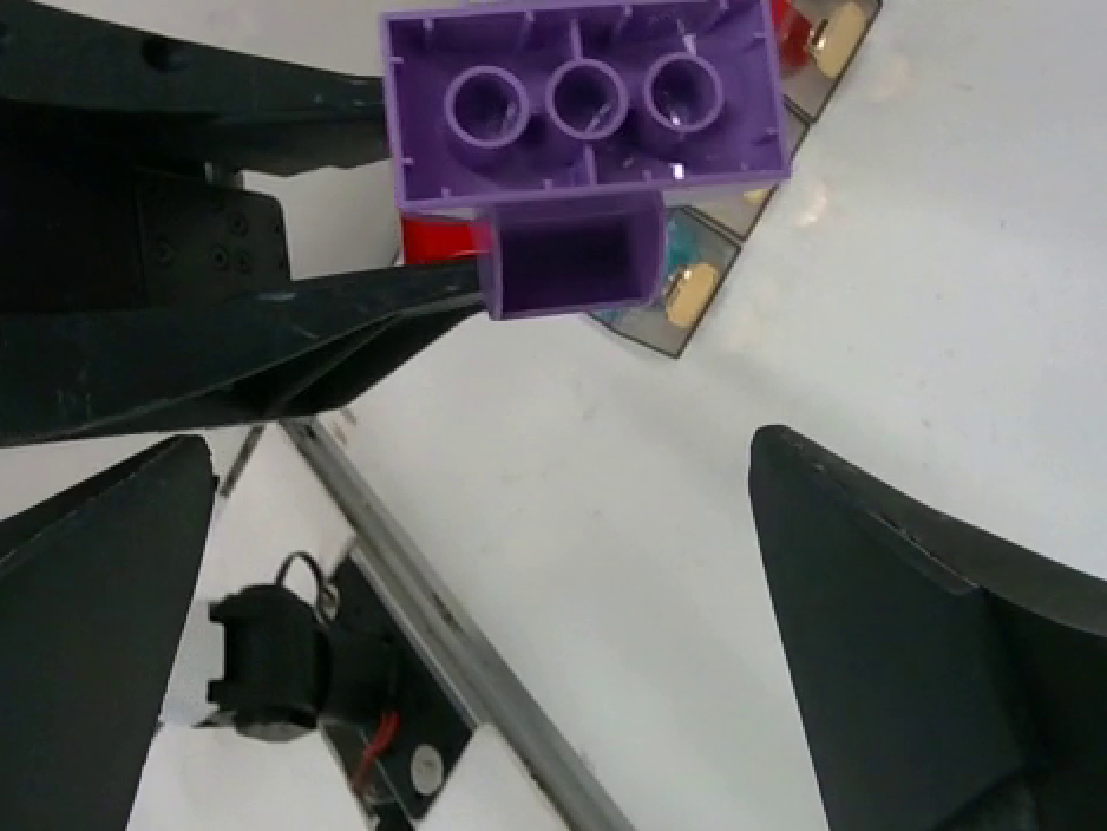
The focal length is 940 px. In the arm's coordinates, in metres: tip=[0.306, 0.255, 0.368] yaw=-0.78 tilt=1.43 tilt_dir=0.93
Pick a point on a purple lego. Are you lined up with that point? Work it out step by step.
Purple lego: pixel (546, 119)
Going straight down, the gripper lands at: (1105, 672)
Offset right in the image ≈ 0.026 m (measured in the arm's xy plane; from this camera angle, the point appears left of the landing spot)
Offset up in the image ≈ 0.044 m
Image right, in the arm's axes = (cos(yaw), sin(yaw)) = (cos(-0.78), sin(-0.78)) = (0.711, -0.703)
Image up, in the arm's axes = (-sin(yaw), cos(yaw)) = (0.703, 0.711)
Move = offset right · image right + offset up · image up = 0.026 · (0.711, -0.703) + 0.044 · (0.703, 0.711) = (0.049, 0.013) m
New position = tip + move = (0.306, 0.255) + (0.049, 0.013) = (0.355, 0.268) m
Distance to move = √(0.049² + 0.013²) = 0.051 m
Lined up (within 0.02 m)? 0.051 ≥ 0.02, so no
